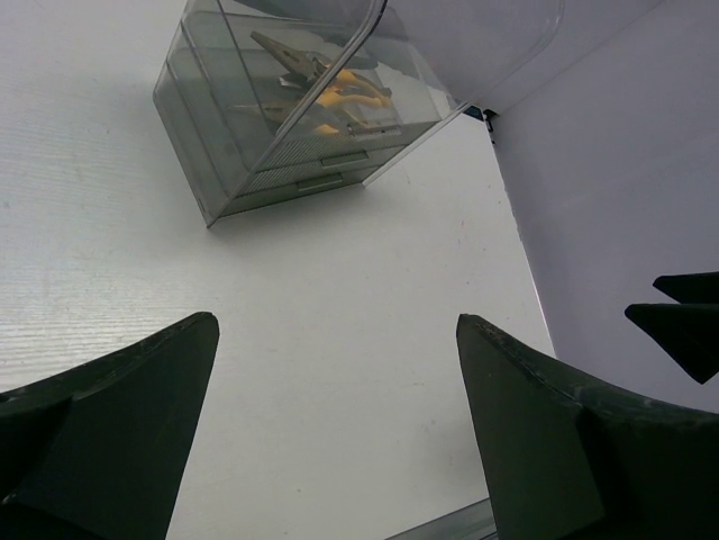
Q1. Guess how far pixel 301,191 is from the lens. Round it.
A1. About 52 cm.

Q2. How far off is pixel 546,416 from whoever took this picture? Round it.
A2. About 8 cm.

Q3. Taking depth into account, what's the distance between pixel 301,191 and pixel 656,38? Round it.
A3. About 66 cm.

